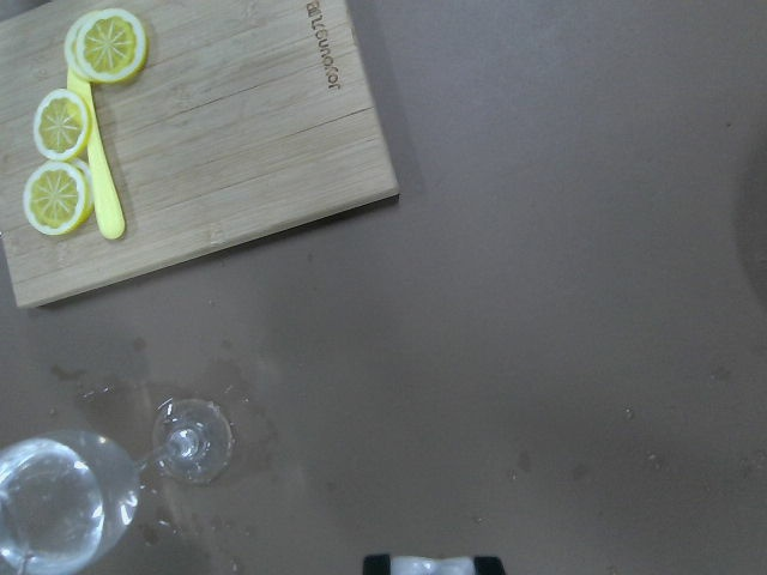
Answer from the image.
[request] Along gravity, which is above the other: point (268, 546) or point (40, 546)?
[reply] Point (40, 546)
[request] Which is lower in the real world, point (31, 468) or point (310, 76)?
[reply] Point (310, 76)
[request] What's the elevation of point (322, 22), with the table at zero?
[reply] 0.016 m
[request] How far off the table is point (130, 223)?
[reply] 0.017 m
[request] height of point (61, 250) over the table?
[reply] 0.018 m
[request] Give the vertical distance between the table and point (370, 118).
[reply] 0.016 m
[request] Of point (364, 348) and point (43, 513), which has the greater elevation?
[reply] Point (43, 513)
